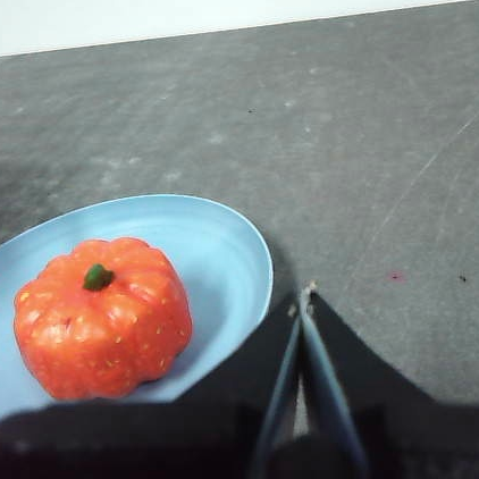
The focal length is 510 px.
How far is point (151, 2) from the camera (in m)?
0.74
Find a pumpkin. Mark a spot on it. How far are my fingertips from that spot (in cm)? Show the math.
Where the fingertips would meet: pixel (301, 303), depth ≈ 13.4 cm
Pumpkin: pixel (103, 319), depth ≈ 22.3 cm
Forward = object depth - fingertip depth = 22.3 - 13.4 = 8.9 cm
Right of the fingertips ≈ -8.6 cm
Down from the fingertips ≈ 2.4 cm
Straight-line distance = √(forward² + right² + down²) = √(8.9² + (-8.6)² + 2.4²) = 12.6 cm
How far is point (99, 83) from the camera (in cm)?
63.9
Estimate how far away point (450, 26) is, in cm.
62.1
